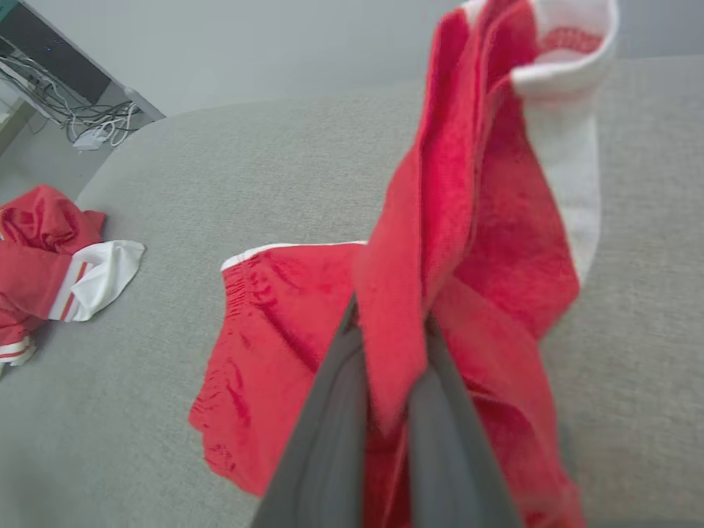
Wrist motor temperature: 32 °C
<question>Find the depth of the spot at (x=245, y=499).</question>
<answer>19.7 centimetres.</answer>
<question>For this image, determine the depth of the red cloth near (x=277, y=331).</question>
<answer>18.4 centimetres.</answer>
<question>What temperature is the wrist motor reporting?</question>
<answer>32 °C</answer>
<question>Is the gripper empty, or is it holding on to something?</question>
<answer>It is holding a piece of red fabric with white trim.</answer>
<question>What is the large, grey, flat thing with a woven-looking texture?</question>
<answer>It looks like a fabric-covered surface that the clothes are lying on.</answer>
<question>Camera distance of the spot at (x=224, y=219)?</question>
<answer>32.0 centimetres.</answer>
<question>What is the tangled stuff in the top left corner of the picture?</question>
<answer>It is a bunch of cables.</answer>
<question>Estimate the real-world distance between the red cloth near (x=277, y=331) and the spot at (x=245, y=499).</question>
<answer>9.6 centimetres.</answer>
